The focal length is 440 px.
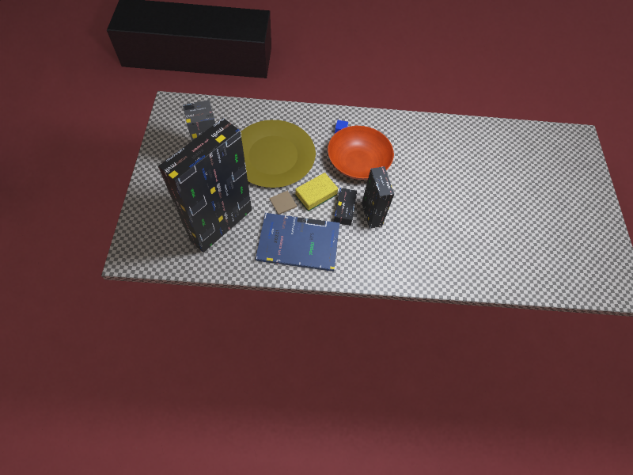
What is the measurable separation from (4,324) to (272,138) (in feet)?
4.84

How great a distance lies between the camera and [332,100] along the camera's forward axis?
260.4 cm

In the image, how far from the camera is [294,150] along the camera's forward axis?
53.24 inches

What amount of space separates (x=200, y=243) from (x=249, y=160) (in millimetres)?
325

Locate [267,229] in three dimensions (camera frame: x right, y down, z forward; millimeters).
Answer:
(-132, -20, 1210)

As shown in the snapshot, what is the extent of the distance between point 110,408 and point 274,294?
798mm

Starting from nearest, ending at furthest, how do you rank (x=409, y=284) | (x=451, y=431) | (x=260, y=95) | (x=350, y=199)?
(x=409, y=284)
(x=350, y=199)
(x=451, y=431)
(x=260, y=95)

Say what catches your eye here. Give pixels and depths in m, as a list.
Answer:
- tile [282, 203]: 1.258 m
- sponge [316, 191]: 1.248 m
- box [209, 184]: 0.993 m
- plate [276, 153]: 1.343 m

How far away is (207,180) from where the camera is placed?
0.98m

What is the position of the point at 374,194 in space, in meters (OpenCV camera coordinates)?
(0.149, -0.110, 1.136)

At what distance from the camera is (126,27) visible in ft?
7.97

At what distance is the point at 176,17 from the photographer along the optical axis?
248.8 centimetres

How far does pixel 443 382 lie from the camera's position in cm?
188.2

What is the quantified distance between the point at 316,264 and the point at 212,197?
32.0 centimetres

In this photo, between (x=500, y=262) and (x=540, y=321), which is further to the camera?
(x=540, y=321)

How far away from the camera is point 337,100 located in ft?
8.54

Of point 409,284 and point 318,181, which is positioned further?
point 318,181

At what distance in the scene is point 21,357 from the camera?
1.84 meters
